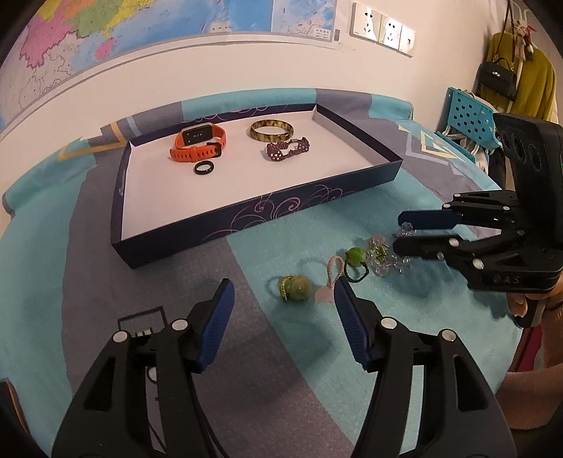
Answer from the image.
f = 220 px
In the comparison between the spot at (329, 252) and the green bead charm at (297, 287), the closer to the camera is the green bead charm at (297, 287).
In the comparison between the spot at (185, 66) and the spot at (284, 201), the closer to the camera is the spot at (284, 201).
In the comparison between the spot at (262, 189) and the spot at (133, 109), the closer to the camera is the spot at (262, 189).
In the comparison between the spot at (277, 379) and the spot at (177, 62), the closer to the camera is the spot at (277, 379).
In the real scene, the spot at (177, 62) and the green bead charm at (297, 287) are separated by 0.354m, point to point.
